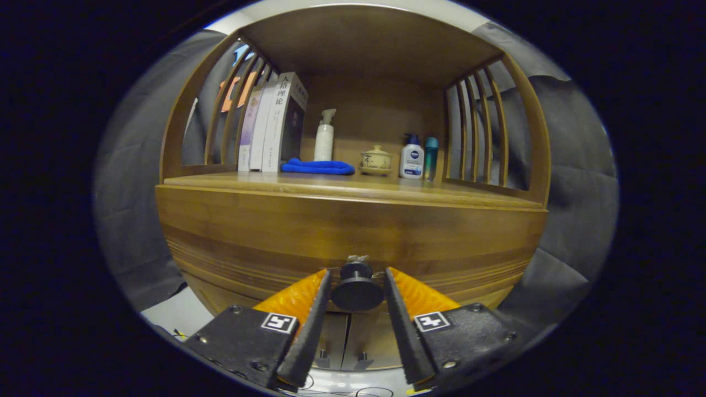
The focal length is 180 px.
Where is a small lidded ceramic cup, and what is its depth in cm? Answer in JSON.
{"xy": [376, 159], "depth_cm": 39.1}
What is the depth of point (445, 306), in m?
0.076
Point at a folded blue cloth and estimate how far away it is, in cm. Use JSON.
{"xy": [317, 166], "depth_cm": 32.7}
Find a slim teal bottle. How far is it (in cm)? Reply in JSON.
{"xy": [431, 157], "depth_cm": 45.1}
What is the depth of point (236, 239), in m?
0.129
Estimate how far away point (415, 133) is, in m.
0.450
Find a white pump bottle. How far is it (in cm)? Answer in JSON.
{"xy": [324, 137], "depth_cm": 40.0}
